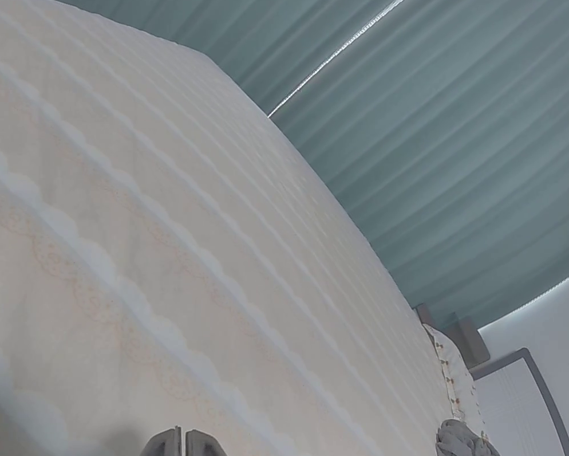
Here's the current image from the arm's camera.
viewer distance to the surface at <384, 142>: 56in
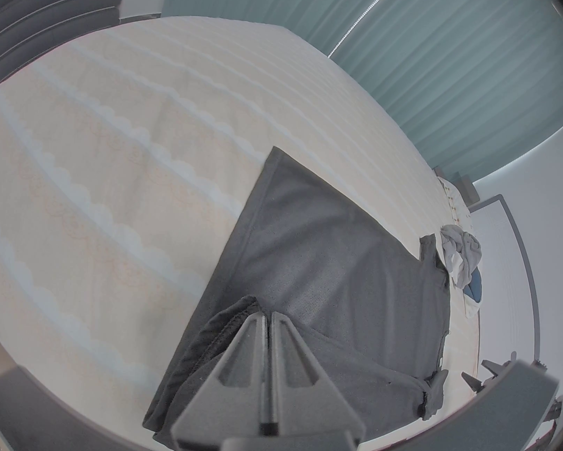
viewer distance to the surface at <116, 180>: 4in
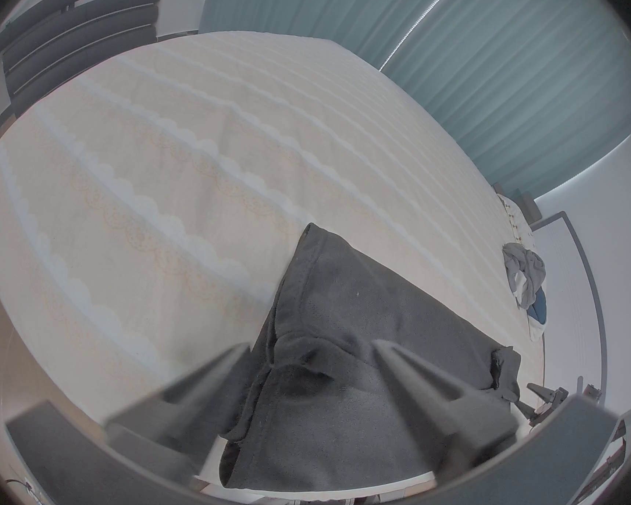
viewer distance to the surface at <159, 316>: 4in
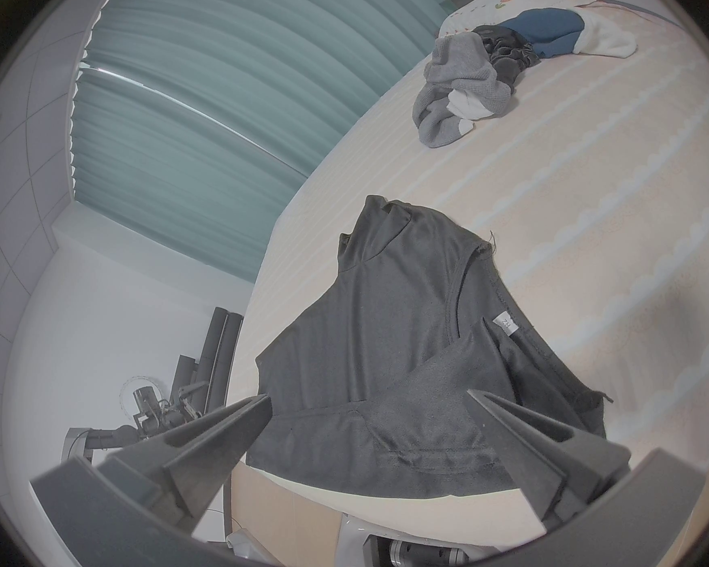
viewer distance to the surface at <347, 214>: 20in
